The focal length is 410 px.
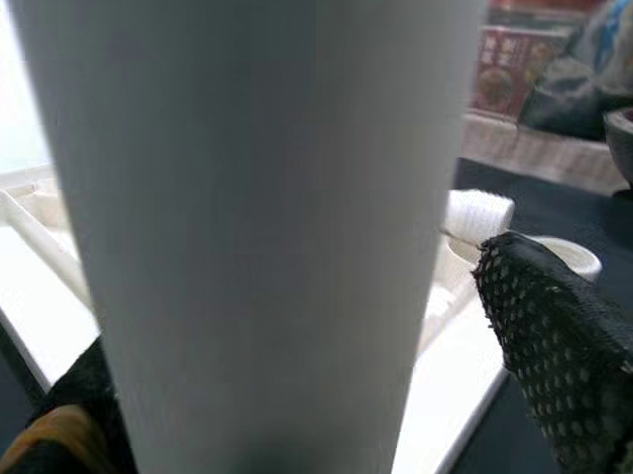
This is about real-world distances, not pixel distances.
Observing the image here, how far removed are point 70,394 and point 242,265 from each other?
0.04 meters

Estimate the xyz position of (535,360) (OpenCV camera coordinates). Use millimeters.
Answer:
(39, 22, 72)

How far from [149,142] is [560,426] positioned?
0.07 metres

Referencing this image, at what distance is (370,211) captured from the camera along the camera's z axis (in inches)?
1.89

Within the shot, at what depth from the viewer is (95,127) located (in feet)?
0.15

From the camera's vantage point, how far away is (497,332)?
0.09 meters

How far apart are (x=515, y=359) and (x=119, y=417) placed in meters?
0.07

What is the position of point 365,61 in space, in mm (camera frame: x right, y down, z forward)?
(5, -18, 41)

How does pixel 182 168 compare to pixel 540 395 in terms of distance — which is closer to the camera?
pixel 182 168

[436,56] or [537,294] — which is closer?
[436,56]

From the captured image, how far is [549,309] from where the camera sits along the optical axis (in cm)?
7.0

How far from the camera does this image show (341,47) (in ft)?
0.13

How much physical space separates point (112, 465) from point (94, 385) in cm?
1.2

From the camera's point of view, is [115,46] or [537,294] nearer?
[115,46]

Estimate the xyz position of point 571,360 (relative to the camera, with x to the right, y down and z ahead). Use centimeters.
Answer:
(4.0, 1.9, 6.3)

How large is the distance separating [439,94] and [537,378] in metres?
0.05

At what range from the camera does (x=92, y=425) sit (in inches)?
2.35

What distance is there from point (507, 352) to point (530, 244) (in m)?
0.02

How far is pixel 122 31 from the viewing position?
0.04m

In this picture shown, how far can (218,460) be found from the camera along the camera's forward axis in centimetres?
5.9

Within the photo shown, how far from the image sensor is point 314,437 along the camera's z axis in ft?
0.20
